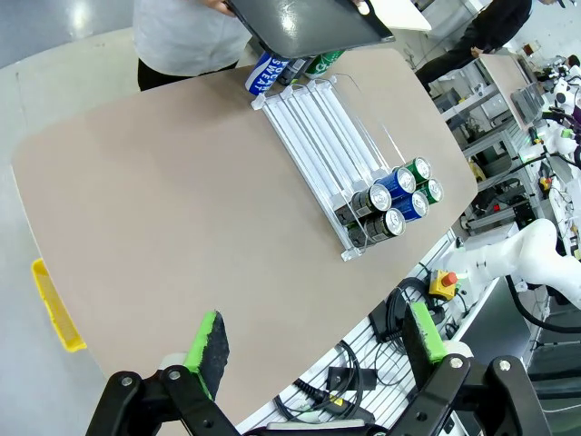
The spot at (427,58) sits one hundred twenty-one inches from the camera.
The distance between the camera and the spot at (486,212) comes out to ninety-six inches.
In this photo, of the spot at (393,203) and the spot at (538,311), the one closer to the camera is the spot at (393,203).
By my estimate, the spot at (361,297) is twenty-six inches from the camera.
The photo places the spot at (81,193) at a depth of eighteen inches.
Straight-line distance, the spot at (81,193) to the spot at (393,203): twenty-three inches.
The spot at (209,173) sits twenty-two inches from the camera.
